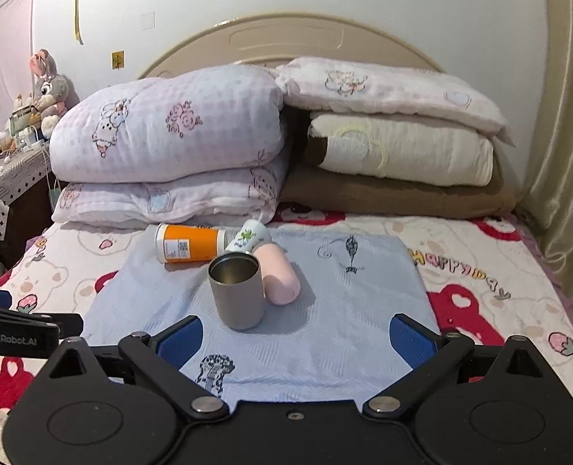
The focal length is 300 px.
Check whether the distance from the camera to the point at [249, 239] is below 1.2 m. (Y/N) Y
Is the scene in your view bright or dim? Bright and evenly lit
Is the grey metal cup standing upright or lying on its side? The grey metal cup is standing upright.
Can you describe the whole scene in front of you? I'm facing a bed with a patterned sheet and a pale blue cloth spread over part of it, with a small group of cup-like items on the cloth. Folded bedding and pillows are stacked by the headboard, and plush toys sit off to the left. My black gripper with blue pads is visible along the bottom of the view.
